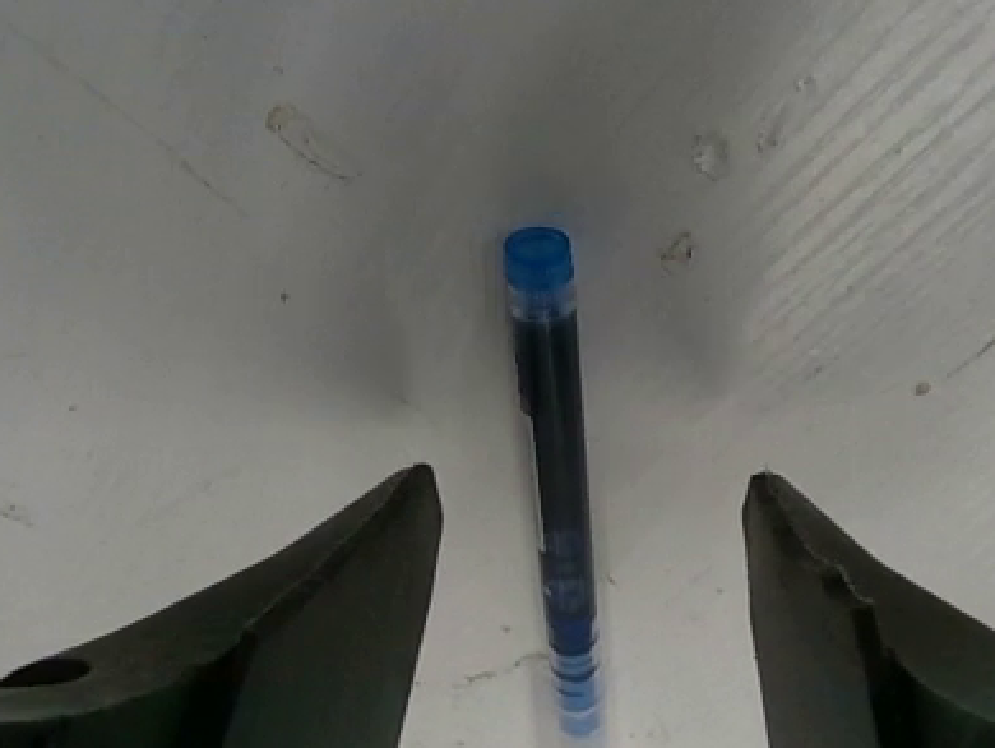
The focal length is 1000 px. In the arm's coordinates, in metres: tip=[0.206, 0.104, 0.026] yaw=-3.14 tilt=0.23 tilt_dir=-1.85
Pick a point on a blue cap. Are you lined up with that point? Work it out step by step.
Blue cap: at (537, 251)
Going straight down, the gripper lands at: (586, 437)
Offset right in the picture ≈ -0.006 m
Offset up in the picture ≈ 0.033 m
Picture right, in the arm's axes = (cos(yaw), sin(yaw)) = (cos(-3.14), sin(-3.14)) = (-1.000, -0.002)
Picture up, in the arm's axes = (-sin(yaw), cos(yaw)) = (0.002, -1.000)
Move = offset right * picture right + offset up * picture up = -0.006 * (-1.000, -0.002) + 0.033 * (0.002, -1.000) = (0.006, -0.033) m
Target = tip + move = (0.206, 0.104) + (0.006, -0.033) = (0.212, 0.071) m
Length of the move = sqrt(0.006^2 + (-0.033)^2) = 0.034 m
Lined up (within 0.02 m)? 0.034 >= 0.02, so no
